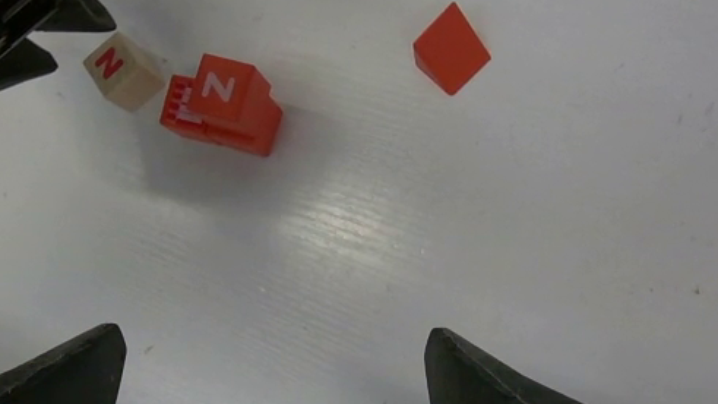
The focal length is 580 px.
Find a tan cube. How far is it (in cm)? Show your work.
Pixel: (123, 69)
Opposite edges: (102, 91), (147, 53)
Apparent size = sqrt((147 - 102)**2 + (91 - 53)**2) = 59 px
Physical size ~ 3.7 cm
Depth = focal length * physical size / apparent size = 580 * 3.7 / 59 = 36.4 cm
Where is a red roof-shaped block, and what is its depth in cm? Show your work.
Pixel: (451, 51)
Opposite edges: (427, 75), (473, 29)
Apparent size = sqrt((473 - 427)**2 + (75 - 29)**2) = 65 px
Physical size ~ 3.2 cm
Depth = focal length * physical size / apparent size = 580 * 3.2 / 65 = 28.6 cm
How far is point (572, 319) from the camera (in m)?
0.290
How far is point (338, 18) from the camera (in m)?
0.331
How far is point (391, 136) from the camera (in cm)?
31.9
